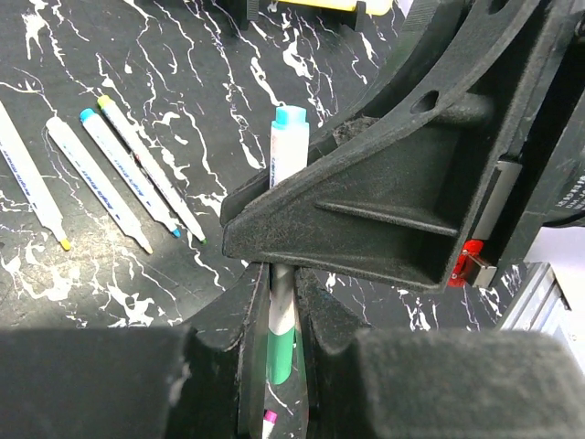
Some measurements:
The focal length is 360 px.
i need the depth for the surface at (122, 369)
I need it in mm.
32 mm
Between the surface at (222, 127) and the surface at (310, 188), what's closest to the camera?
The surface at (310, 188)
Is the surface at (160, 220) or the surface at (398, 131) the nearer one?
The surface at (398, 131)
the surface at (530, 126) vs the surface at (346, 24), which is further away
The surface at (346, 24)
Kindly provide the distance between the surface at (122, 369) and the surface at (160, 220). I need it in mm.
252 mm
